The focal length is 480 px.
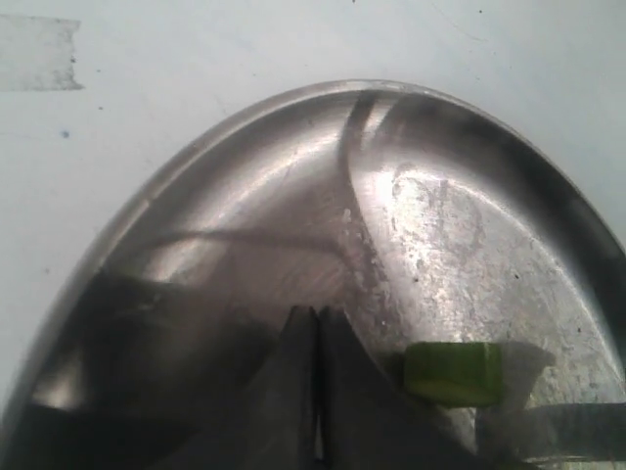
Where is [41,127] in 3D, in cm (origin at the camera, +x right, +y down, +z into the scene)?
(-5.7, -1.8, 10.2)

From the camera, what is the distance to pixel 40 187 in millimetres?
98

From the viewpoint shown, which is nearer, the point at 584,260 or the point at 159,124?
the point at 159,124

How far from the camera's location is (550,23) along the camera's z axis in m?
0.265

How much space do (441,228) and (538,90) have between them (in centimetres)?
11.5

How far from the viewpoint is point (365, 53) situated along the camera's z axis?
169 millimetres

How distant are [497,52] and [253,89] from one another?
0.138 meters

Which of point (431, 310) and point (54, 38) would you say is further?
point (431, 310)

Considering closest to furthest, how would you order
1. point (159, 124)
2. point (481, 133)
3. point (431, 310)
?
point (159, 124), point (431, 310), point (481, 133)

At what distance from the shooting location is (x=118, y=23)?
0.120 metres

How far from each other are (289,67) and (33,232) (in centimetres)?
8.6

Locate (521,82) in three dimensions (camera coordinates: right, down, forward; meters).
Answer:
(0.097, -0.060, 0.225)

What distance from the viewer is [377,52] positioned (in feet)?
0.569

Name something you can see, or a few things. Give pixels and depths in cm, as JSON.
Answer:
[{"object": "plate", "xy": [422, 225], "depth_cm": 15.6}]

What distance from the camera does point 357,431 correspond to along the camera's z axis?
0.222ft

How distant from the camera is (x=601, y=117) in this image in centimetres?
26.1

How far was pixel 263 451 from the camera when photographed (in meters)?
0.062

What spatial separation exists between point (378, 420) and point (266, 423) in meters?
0.016
